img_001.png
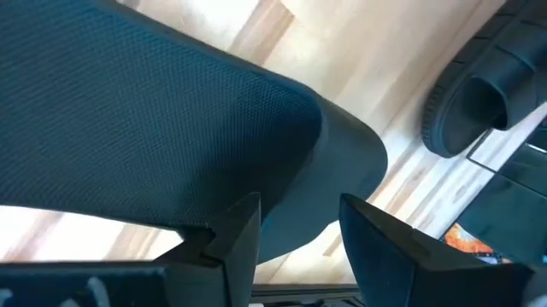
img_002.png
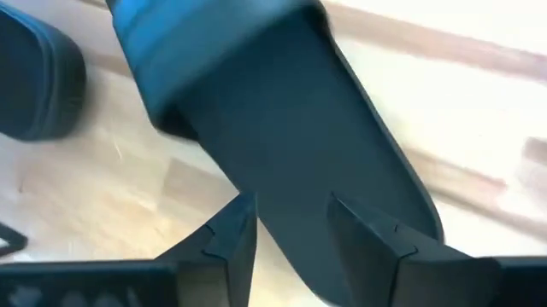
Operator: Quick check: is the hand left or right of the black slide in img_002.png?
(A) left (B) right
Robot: B
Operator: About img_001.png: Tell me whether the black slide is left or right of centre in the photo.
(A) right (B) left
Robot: A
